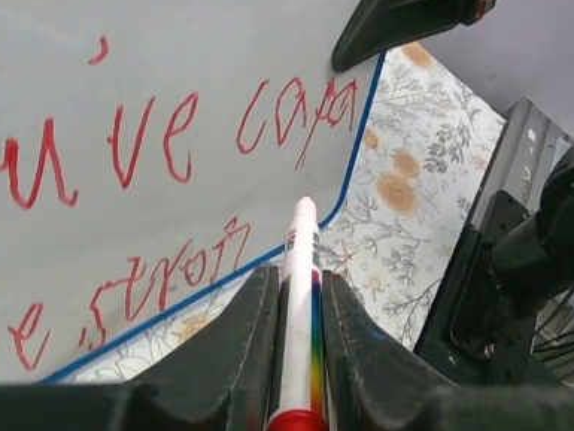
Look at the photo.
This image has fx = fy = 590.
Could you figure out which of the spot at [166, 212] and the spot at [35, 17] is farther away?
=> spot at [166, 212]
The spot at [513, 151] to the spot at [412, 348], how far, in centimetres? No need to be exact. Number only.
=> 31
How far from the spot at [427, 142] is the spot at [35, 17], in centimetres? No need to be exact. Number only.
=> 42
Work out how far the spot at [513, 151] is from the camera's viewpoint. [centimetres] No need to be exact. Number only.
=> 61
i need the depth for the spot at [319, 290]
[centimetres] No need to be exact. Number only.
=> 14
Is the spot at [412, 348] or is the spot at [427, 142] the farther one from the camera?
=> spot at [427, 142]
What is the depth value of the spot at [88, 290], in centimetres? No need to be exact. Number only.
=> 26
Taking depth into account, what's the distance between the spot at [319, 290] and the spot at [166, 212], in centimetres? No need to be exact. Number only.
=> 14
